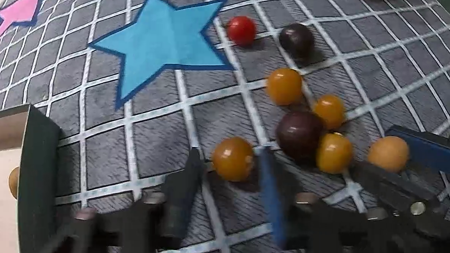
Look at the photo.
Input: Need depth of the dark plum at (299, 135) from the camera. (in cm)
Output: The dark plum at (299, 135) has a depth from the camera of 11 cm.
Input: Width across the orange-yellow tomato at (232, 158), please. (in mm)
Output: Width-wise, the orange-yellow tomato at (232, 158) comes in at 21 mm.
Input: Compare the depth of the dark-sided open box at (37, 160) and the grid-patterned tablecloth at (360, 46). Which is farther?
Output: Between the dark-sided open box at (37, 160) and the grid-patterned tablecloth at (360, 46), the greater distance from the camera belongs to the grid-patterned tablecloth.
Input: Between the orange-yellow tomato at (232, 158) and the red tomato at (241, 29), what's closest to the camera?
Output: In the comparison between the orange-yellow tomato at (232, 158) and the red tomato at (241, 29), the closer to the camera is the orange-yellow tomato.
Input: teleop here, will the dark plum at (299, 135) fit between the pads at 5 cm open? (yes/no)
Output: yes
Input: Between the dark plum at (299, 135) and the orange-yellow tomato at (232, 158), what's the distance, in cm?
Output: Measured in 3D, the distance from the dark plum at (299, 135) to the orange-yellow tomato at (232, 158) is 4 cm.
